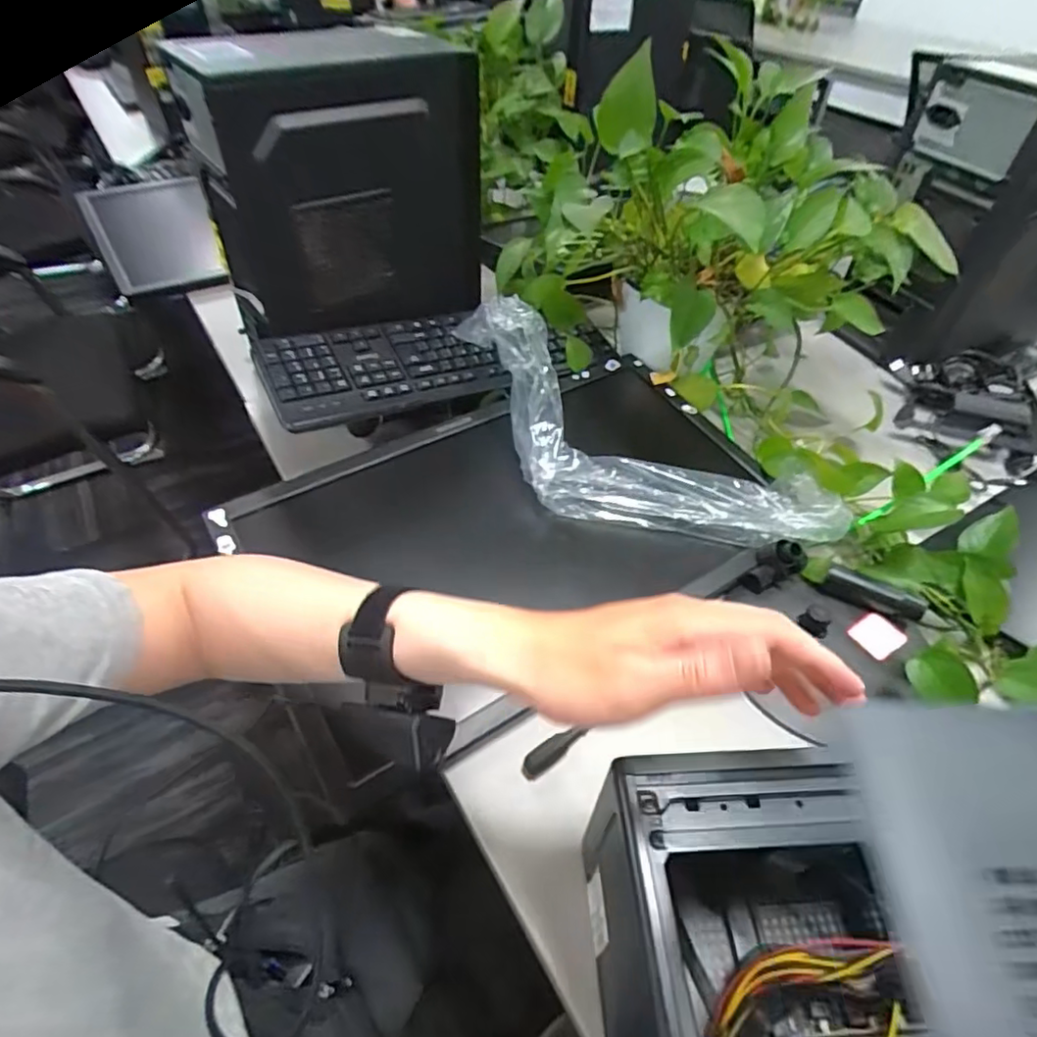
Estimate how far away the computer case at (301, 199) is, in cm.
68.1
